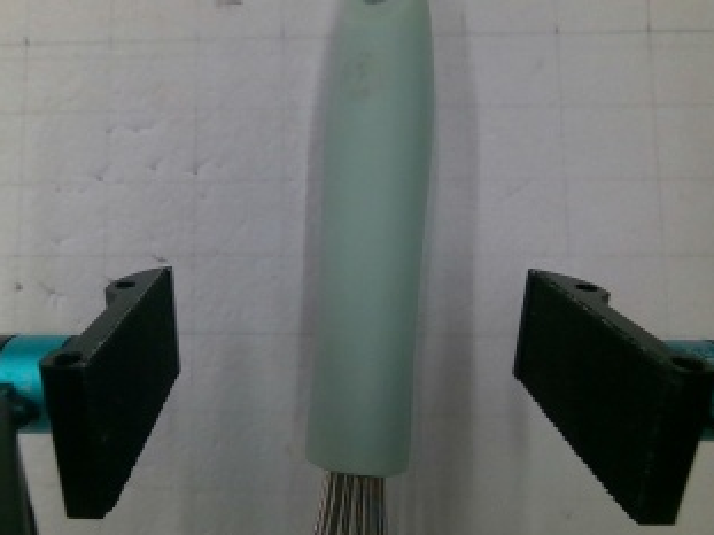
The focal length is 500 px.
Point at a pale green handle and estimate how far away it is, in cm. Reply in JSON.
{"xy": [382, 86], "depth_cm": 10.8}
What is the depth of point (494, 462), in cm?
12.3
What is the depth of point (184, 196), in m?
0.131
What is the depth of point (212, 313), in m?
0.128
